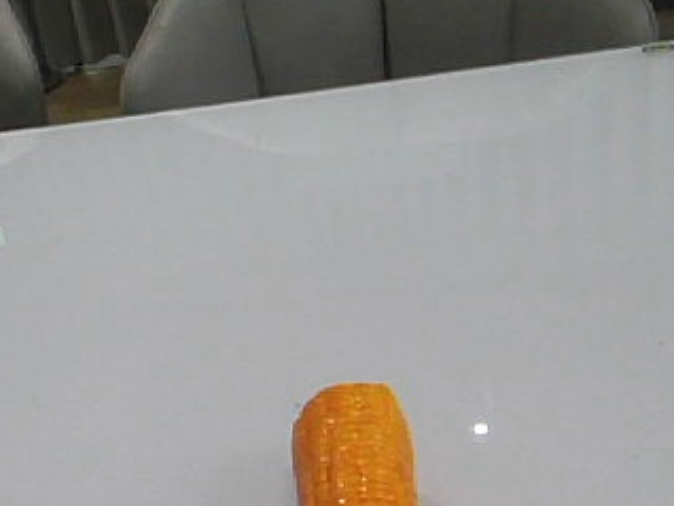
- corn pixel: x=359, y=460
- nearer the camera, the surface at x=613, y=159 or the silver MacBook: not visible
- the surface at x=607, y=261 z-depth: 21.7 inches
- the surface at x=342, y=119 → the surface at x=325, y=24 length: 9.3 inches
